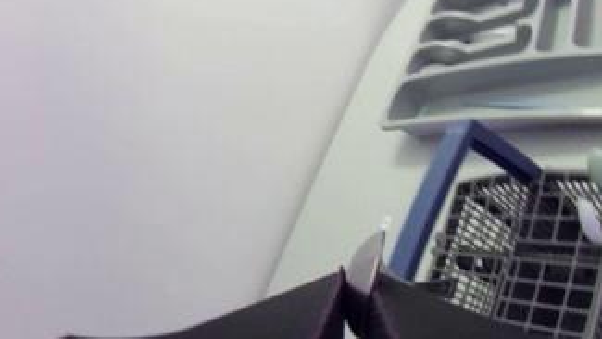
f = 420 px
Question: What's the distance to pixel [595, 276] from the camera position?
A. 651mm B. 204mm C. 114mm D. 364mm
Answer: B.

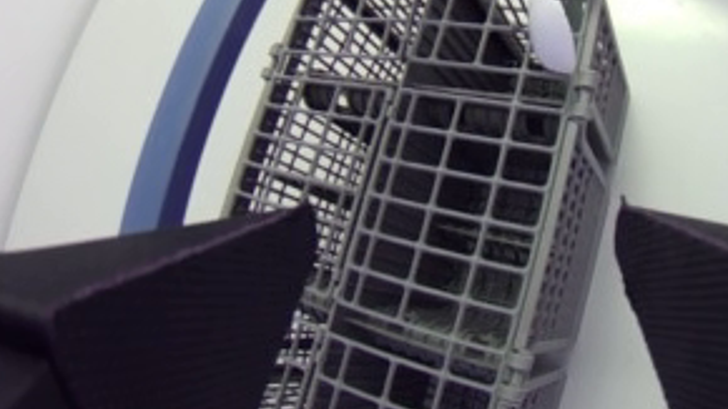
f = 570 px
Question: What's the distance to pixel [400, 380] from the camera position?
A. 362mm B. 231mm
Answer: B.

